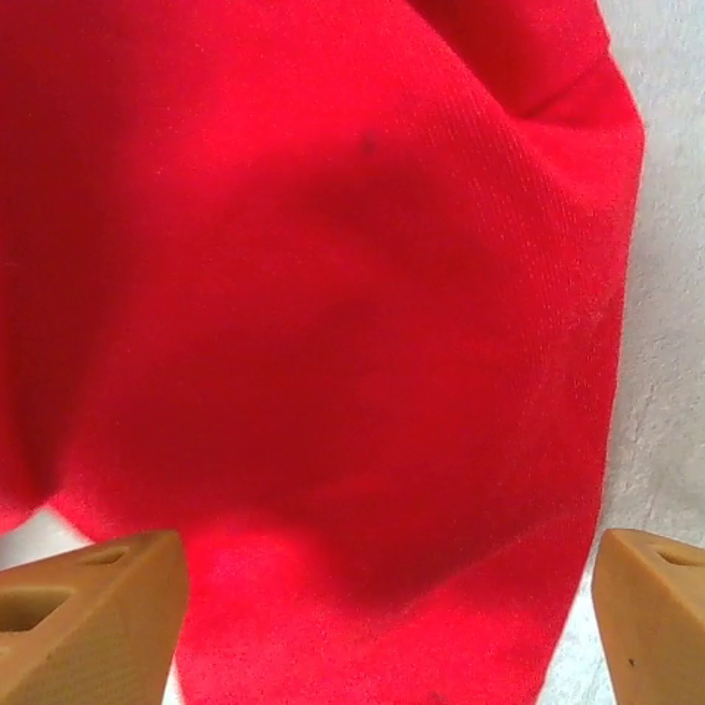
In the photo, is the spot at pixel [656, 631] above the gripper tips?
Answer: No.
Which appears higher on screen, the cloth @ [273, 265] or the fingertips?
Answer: In the image, the cloth @ [273, 265] appears higher than the fingertips.
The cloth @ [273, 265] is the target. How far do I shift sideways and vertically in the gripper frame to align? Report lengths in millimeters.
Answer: To line the gripper up with the cloth @ [273, 265] in its own frame, it should move 23 mm left and 36 mm up.
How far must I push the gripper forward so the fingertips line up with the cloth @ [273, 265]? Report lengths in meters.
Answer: In the gripper's forward direction, the gap from the tips to the cloth @ [273, 265] measures 0.04 m.
